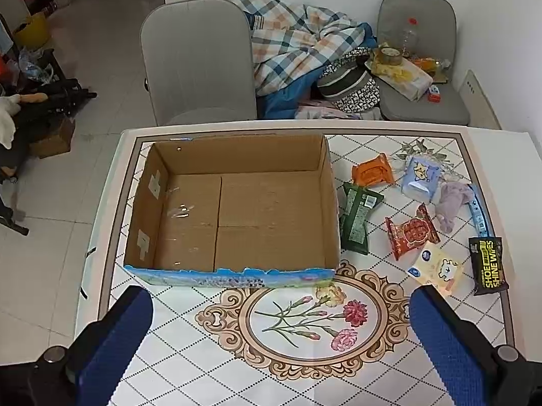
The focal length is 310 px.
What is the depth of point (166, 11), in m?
0.836
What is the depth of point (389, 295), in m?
0.525
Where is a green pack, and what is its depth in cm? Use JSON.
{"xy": [360, 200], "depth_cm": 57.0}
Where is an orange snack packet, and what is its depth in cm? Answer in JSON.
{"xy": [372, 172], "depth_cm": 60.3}
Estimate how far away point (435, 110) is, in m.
1.152
